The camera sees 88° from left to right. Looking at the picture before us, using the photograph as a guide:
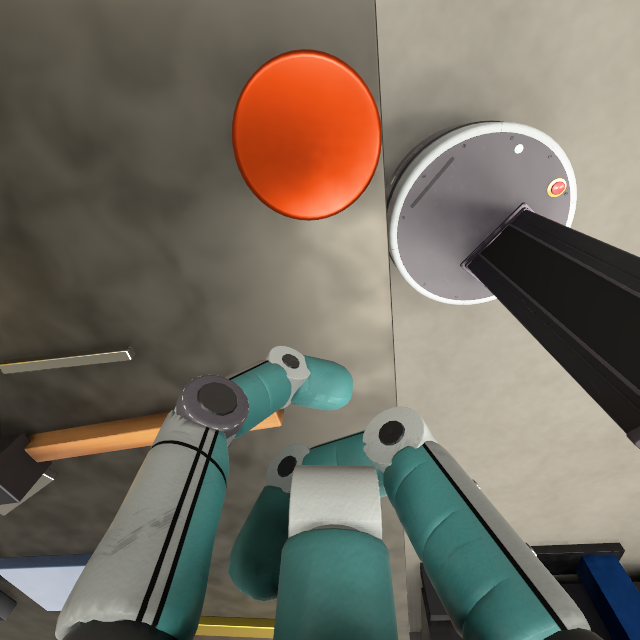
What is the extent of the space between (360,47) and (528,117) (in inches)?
43.83

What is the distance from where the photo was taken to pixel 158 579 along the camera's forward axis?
0.043 metres

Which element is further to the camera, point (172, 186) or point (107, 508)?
point (107, 508)

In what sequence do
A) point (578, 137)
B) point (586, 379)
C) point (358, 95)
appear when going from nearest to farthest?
1. point (358, 95)
2. point (586, 379)
3. point (578, 137)

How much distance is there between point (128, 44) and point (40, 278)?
20.2 centimetres

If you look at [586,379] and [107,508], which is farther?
[586,379]

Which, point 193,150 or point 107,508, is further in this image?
point 107,508

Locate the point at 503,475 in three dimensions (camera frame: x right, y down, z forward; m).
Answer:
(1.035, 0.877, 1.863)

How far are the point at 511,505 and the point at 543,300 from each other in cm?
189.2

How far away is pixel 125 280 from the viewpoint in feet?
0.939

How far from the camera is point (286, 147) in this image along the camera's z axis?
196mm

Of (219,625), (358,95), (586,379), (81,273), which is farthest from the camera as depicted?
(219,625)

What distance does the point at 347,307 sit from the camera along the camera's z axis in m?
0.292

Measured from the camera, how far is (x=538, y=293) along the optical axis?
70.3cm

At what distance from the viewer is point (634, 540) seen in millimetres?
2142

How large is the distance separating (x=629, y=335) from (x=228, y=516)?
2.159 feet

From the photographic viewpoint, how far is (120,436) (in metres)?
0.352

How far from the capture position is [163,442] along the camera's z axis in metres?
0.061

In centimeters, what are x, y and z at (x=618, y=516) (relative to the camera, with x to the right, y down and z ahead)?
(182.3, 120.0, 201.8)

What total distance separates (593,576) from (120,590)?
3100 mm

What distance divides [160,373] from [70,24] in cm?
27.1

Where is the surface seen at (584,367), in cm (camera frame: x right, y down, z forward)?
(43.3, 7.8, 54.0)

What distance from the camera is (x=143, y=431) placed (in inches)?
13.66
